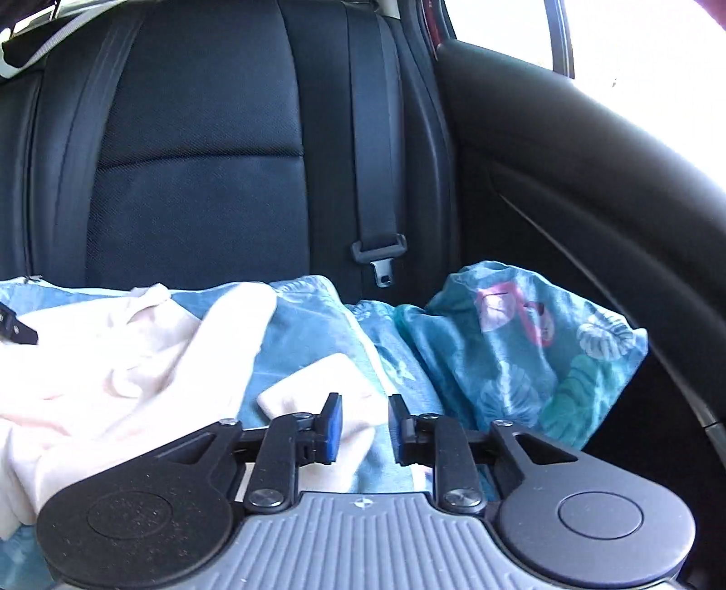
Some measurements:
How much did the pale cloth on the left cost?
Can't tell from the photo.

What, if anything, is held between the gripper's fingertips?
Nothing, they're empty.

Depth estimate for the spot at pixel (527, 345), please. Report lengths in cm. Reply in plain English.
Along the camera's viewing axis, the spot at pixel (527, 345) is 24 cm out.

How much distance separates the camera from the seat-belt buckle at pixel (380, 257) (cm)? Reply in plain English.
The seat-belt buckle at pixel (380, 257) lies at roughly 42 cm from the camera.

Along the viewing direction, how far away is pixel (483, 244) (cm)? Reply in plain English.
Relative to the camera, pixel (483, 244) sits at a depth of 41 cm.

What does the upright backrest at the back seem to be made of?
It seems to be covered in black leather or a leather-like material.

